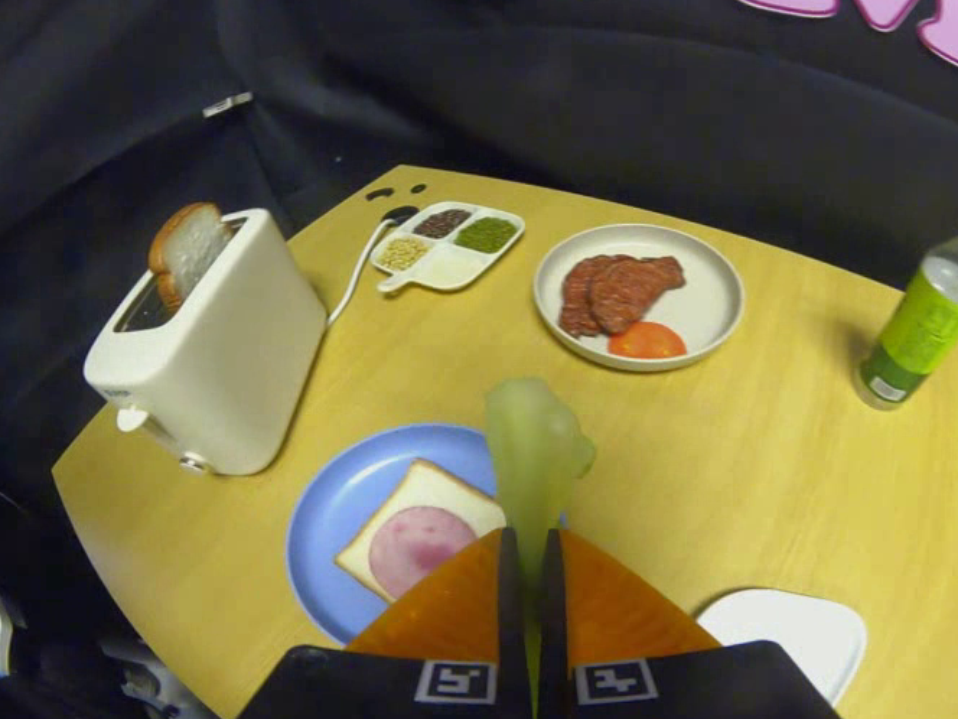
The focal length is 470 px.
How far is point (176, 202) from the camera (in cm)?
74.5
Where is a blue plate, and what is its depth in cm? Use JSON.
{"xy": [355, 482], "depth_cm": 33.8}
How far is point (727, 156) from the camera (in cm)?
50.4
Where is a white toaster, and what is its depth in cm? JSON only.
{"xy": [201, 367], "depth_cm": 28.6}
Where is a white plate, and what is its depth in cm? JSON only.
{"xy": [701, 309], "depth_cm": 44.9}
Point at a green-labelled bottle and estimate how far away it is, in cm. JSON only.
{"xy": [901, 353], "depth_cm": 30.2}
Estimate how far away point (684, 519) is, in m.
0.310
